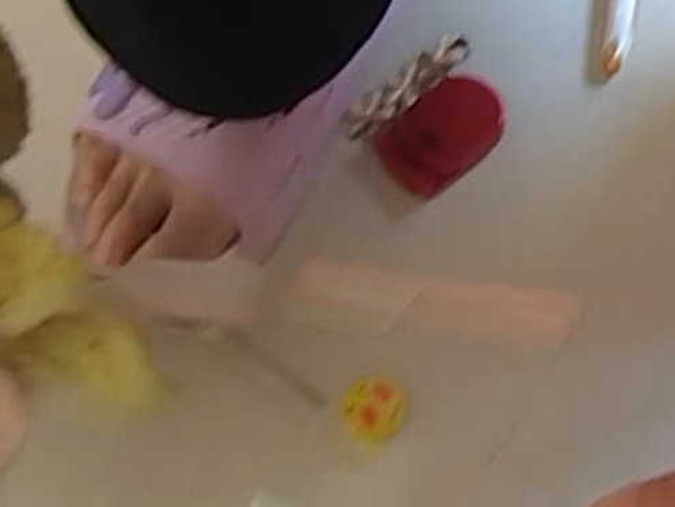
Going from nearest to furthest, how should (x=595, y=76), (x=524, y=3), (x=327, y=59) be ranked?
(x=327, y=59) → (x=595, y=76) → (x=524, y=3)

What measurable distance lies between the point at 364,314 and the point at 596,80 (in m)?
0.149

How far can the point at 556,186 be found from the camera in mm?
400

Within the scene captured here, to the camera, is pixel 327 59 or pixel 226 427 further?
pixel 226 427

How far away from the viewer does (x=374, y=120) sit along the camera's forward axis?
0.418m

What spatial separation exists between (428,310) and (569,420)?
7.1cm

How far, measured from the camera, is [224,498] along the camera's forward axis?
0.371 m

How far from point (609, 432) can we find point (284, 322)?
134mm

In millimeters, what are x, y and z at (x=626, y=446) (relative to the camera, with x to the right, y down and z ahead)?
(111, 74, 354)

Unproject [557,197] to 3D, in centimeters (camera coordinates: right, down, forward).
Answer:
(9.4, -2.4, 39.8)

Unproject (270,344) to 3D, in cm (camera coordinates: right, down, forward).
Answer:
(-2.4, 3.5, 38.4)

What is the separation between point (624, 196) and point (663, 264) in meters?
0.034

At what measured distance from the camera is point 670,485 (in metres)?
0.230

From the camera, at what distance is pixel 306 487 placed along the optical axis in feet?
1.203

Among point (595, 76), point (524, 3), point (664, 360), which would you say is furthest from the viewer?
point (524, 3)

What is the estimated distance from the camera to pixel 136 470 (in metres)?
0.378

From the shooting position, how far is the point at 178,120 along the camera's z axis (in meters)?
0.383

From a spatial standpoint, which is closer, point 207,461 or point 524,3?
point 207,461

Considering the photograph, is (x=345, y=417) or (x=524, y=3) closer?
(x=345, y=417)

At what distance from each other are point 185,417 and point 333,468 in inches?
2.37

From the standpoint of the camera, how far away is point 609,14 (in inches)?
16.53

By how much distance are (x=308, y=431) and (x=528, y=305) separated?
9.9 cm

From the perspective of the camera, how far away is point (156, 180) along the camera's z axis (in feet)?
1.284
